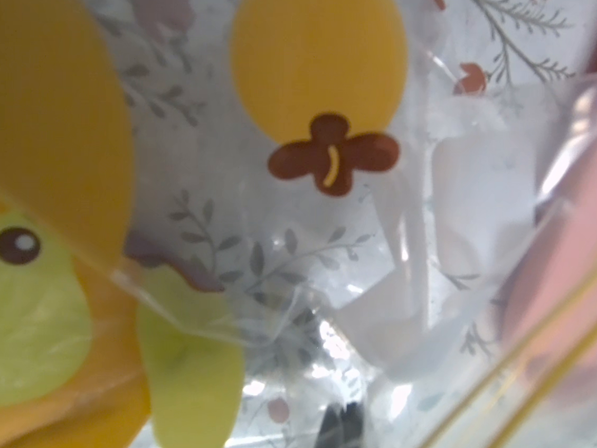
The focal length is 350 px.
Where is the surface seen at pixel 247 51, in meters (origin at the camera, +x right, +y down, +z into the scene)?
(-0.010, -0.035, 0.079)

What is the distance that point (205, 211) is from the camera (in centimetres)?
8.6

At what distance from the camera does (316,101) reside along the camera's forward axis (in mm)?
84

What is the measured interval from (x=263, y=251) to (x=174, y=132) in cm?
3.3

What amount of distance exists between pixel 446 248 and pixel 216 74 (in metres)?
0.078

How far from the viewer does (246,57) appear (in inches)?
3.11

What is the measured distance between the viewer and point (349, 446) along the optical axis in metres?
0.077

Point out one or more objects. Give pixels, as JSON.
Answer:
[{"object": "resealable bag", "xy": [467, 232]}]

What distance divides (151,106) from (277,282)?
0.159ft

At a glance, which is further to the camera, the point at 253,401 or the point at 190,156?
the point at 253,401

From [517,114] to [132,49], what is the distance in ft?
0.334

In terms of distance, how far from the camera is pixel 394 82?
86mm

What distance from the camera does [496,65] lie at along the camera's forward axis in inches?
3.64

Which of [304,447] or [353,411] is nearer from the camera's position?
[353,411]

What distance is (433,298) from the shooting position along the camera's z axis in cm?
10.9

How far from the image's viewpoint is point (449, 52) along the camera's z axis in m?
0.089

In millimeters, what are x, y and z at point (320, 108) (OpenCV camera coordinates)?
(6, -26, 84)
